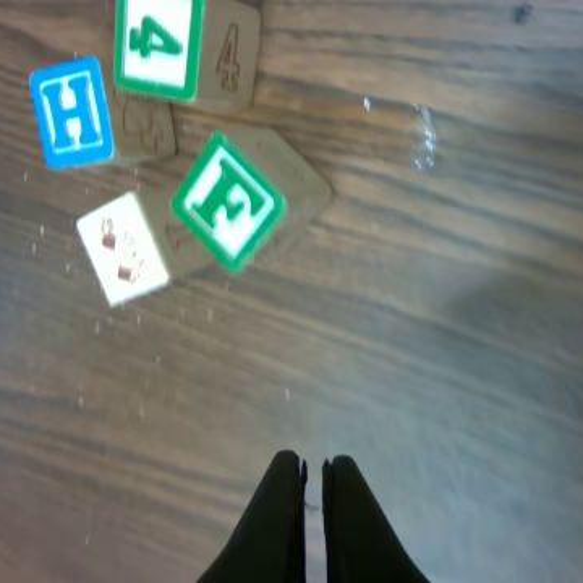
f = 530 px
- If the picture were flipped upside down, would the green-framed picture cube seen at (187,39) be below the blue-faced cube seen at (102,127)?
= yes
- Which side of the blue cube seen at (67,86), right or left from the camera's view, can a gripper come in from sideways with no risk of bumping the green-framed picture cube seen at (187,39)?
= left
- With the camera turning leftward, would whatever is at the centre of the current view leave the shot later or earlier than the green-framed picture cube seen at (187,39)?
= earlier
